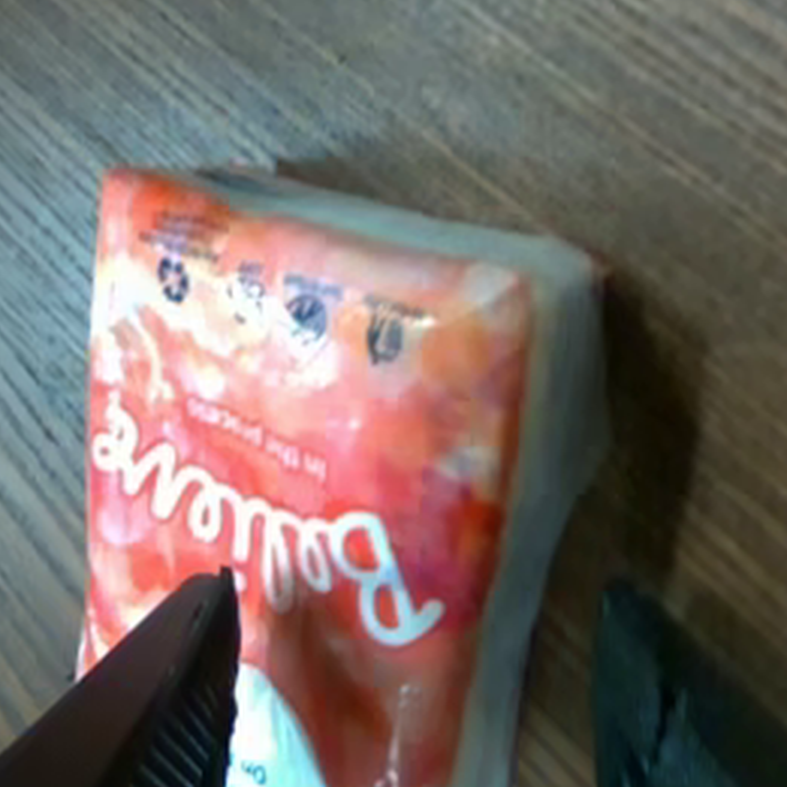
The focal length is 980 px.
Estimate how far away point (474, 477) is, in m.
0.083
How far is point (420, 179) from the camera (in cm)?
11.6
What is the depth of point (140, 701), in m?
0.067
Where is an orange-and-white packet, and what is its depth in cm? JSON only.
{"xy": [345, 345], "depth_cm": 8.5}
